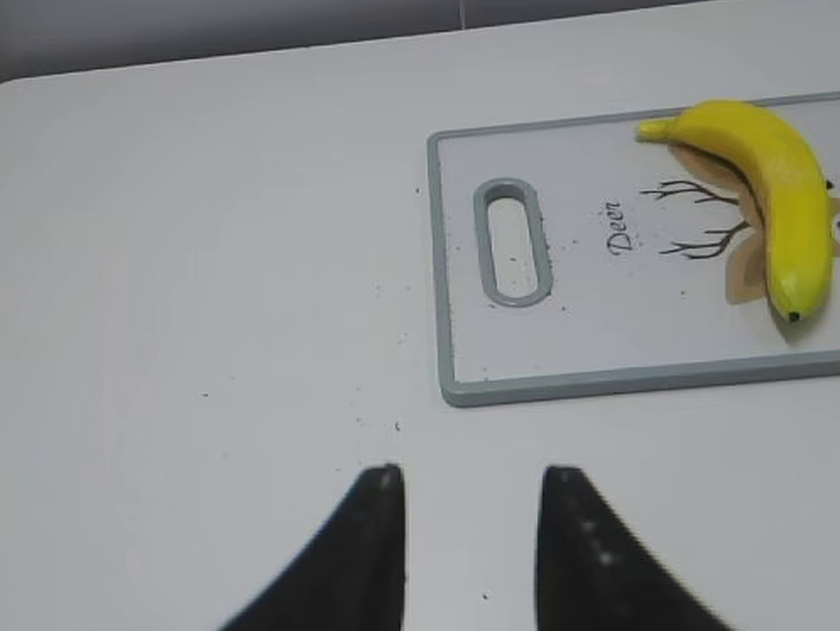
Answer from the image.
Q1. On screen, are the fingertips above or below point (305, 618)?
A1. above

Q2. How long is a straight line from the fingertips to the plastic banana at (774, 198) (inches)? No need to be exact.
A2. 15 inches

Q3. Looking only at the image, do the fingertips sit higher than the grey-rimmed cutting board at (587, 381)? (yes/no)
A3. no

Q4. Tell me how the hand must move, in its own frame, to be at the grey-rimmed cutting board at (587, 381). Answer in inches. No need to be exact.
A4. right: 2 inches; down: 4 inches; forward: 11 inches

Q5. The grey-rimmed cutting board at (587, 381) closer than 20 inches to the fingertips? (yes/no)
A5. yes

